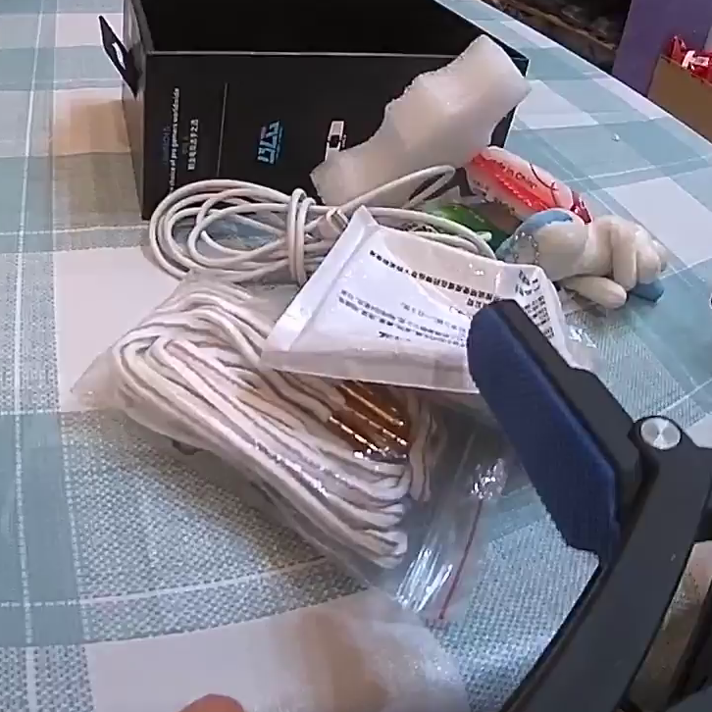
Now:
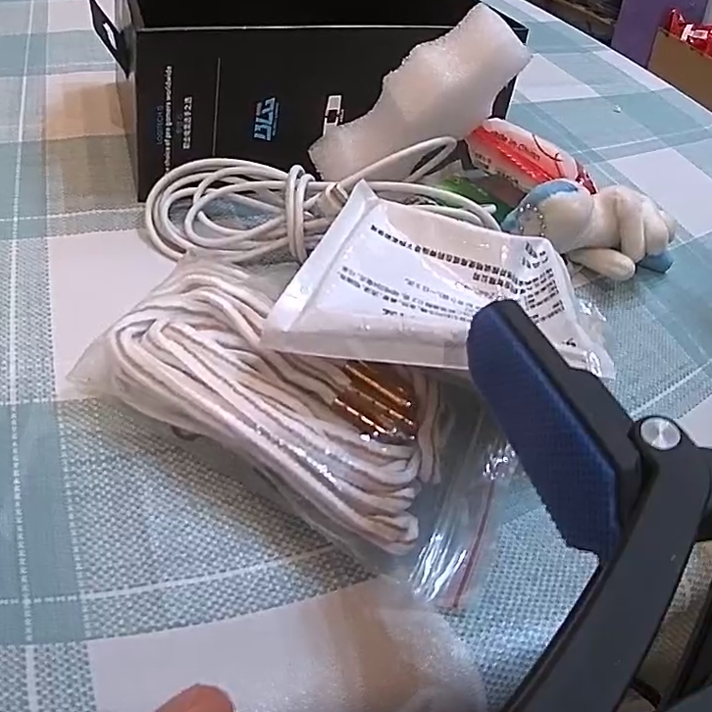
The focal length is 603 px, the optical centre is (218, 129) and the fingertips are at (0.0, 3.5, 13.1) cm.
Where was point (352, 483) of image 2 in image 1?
[345, 499]
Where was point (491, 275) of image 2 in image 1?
[484, 302]
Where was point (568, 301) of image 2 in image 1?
[558, 328]
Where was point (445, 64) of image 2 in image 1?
[447, 94]
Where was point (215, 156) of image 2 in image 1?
[219, 177]
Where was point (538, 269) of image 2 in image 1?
[531, 296]
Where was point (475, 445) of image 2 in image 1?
[464, 465]
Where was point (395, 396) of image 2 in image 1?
[389, 416]
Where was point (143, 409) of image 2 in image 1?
[145, 423]
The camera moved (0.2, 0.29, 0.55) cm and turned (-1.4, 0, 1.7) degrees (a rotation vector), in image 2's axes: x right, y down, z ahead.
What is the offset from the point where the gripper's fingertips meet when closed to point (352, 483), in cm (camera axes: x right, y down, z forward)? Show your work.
In image 1: (345, 499)
Lens distortion: too large to triangulate
Depth ≈ 12.0 cm
Right of the camera ≈ 3.1 cm
Down from the camera ≈ 8.2 cm
From the fingertips = (right, down, depth) - fingertips = (3.1, 8.2, 12.0) - (0.0, 3.5, 13.1) = (3.1, 4.7, -1.1) cm
Between the fingers? no
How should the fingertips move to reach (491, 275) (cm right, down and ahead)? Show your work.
In image 1: (484, 302)
Lens distortion: too large to triangulate
Depth ≈ 14.9 cm
Right of the camera ≈ 7.5 cm
Down from the camera ≈ 4.0 cm
From the fingertips = (right, down, depth) - fingertips = (7.5, 4.0, 14.9) - (0.0, 3.5, 13.1) = (7.5, 0.5, 1.8) cm
Between the fingers? no
